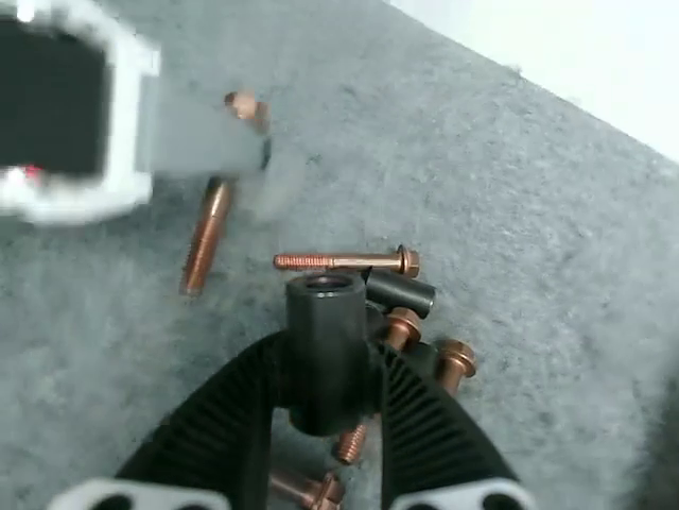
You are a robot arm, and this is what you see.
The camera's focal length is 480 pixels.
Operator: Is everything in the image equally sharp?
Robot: No, the device at the upper left is noticeably blurred, while the bolts near the middle are clearer.
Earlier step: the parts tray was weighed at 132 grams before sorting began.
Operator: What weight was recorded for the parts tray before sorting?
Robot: The parts tray was recorded at 132 grams.
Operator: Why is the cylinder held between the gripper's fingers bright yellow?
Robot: It isn't yellow; it's black or dark grey.
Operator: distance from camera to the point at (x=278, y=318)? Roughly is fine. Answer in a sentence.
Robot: Relative to the camera, the point at (x=278, y=318) sits at a depth of 22 centimetres.
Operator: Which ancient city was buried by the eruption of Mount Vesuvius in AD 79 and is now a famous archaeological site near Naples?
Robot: Pompeii was buried by that eruption, as was nearby Herculaneum.
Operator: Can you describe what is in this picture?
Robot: A black ribbed gripper holds a dark cylindrical part above a grey surface scattered with copper-coloured bolts and other dark cylinders, while a blurry white and black device reaches in at the upper left.
